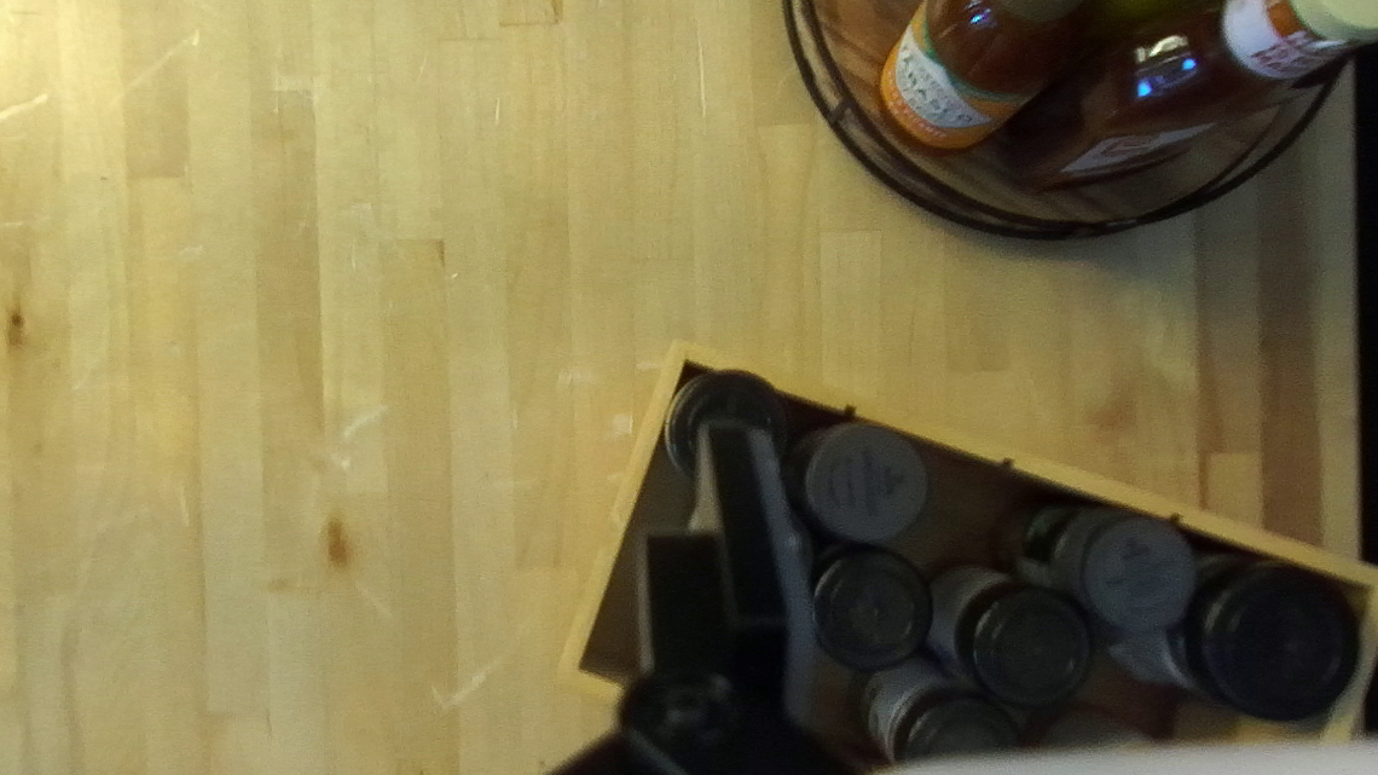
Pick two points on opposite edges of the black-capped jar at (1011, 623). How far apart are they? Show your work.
True size ≈ 4.1 cm
Edges: (987, 692), (1026, 585)
Apparent size = √((1026 − 987)² + (692 − 585)²) = 114 px
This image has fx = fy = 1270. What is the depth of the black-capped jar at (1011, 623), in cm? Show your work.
Depth = focal length × true size / apparent size = 1270 × 4.1 / 114 = 45.7 cm
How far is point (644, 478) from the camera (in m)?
0.513
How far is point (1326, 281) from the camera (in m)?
0.569
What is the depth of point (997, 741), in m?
0.461
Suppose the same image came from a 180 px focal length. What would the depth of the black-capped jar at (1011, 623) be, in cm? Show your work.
Depth = focal length × true size / apparent size = 180 × 4.1 / 114 = 6.5 cm
